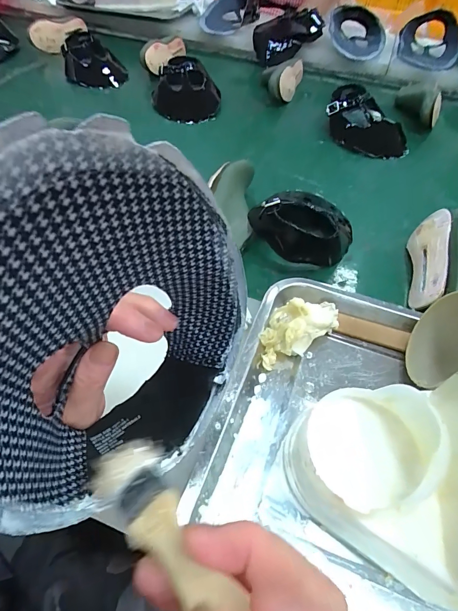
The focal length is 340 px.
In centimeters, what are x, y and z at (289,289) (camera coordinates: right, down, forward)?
(6.6, -1.8, 37.3)

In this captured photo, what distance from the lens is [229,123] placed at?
0.739 meters

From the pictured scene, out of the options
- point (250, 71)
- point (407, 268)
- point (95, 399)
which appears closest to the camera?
point (95, 399)

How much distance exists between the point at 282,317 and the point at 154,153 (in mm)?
254

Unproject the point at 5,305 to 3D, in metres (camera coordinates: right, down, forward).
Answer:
(-0.067, 0.000, 0.102)

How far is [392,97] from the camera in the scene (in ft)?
2.648

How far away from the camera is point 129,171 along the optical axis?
10.8 centimetres

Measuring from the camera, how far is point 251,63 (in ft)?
2.930

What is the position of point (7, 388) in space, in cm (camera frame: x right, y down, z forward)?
(-8.3, 3.1, 12.9)

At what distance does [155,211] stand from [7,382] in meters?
0.083

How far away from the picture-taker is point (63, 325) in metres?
0.134

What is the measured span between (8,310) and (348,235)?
0.493m

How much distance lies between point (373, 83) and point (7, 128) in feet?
3.303

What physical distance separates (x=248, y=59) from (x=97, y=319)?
0.976 metres

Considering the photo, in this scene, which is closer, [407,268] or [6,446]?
[6,446]

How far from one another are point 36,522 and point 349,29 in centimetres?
113.4

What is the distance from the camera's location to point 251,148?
2.253 feet

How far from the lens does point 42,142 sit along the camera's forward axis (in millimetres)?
82

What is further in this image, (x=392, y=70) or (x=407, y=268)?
(x=392, y=70)

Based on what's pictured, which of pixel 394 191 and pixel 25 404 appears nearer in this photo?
pixel 25 404

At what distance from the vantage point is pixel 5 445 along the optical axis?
0.137m

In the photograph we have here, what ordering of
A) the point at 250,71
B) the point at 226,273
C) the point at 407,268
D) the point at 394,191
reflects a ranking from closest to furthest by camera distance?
the point at 226,273 < the point at 407,268 < the point at 394,191 < the point at 250,71

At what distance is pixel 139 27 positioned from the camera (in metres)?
0.995
